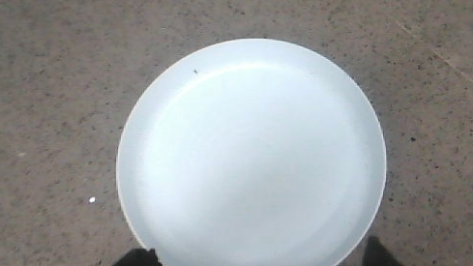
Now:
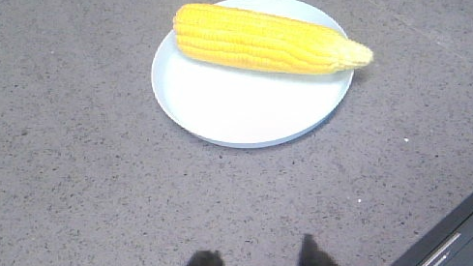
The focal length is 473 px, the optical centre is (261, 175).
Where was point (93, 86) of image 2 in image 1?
[45, 189]
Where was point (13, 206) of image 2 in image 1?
out of view
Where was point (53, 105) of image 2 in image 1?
out of view
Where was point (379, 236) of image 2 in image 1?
out of view
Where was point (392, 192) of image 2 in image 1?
out of view
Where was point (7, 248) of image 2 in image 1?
out of view
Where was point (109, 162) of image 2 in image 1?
out of view
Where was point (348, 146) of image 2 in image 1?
out of view
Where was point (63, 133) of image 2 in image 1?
out of view
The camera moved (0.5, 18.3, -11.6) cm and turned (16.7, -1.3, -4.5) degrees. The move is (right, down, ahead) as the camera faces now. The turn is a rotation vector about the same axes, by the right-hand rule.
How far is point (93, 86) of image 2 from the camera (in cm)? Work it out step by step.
Match in image 1: (45, 189)
Lens distortion: small
Without the rotation = (45, 189) rotated by (-16.7, 1.3, 4.5) degrees = (42, 313)
Disparity in y = 313 − 86 = 227 px
Pixels from centre = 313 − 175 = 138 px
Depth = (focal length × move down − pixels from centre × move ahead) ÷ disparity = (473 × 18.3 − 138 × (-11.6)) ÷ 227 = (8655.9 − (-1600.8)) ÷ 227 = 10256.7 ÷ 227 = 45.2 cm
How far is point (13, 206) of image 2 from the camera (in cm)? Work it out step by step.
Match in image 1: out of view, so can't triangulate
Estimated depth ≈ 38.4 cm
